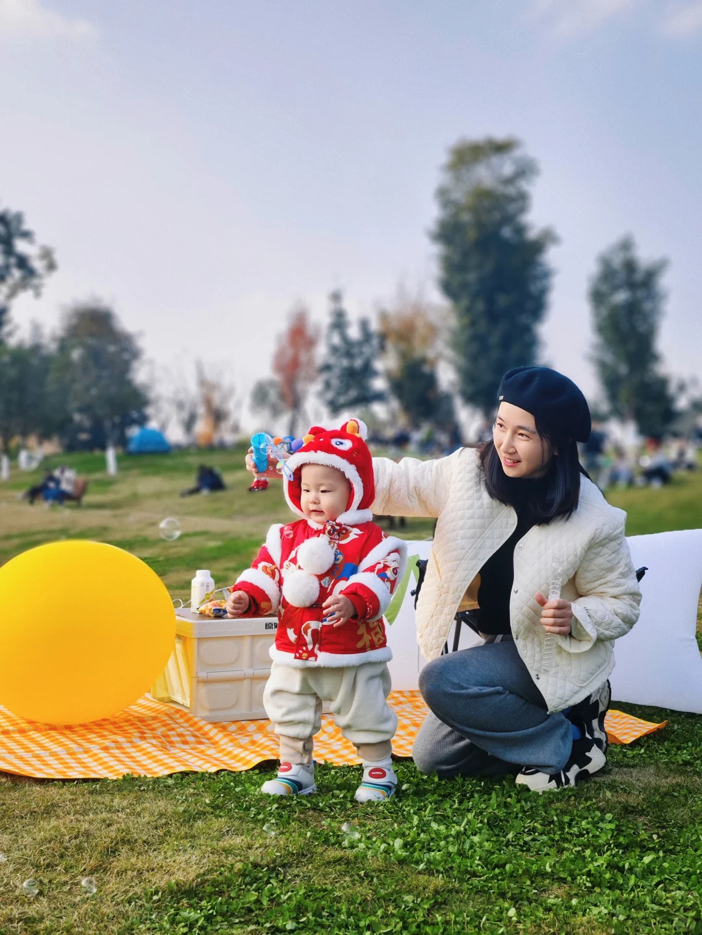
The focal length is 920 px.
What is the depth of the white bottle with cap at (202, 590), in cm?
444.1
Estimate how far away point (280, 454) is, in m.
3.195
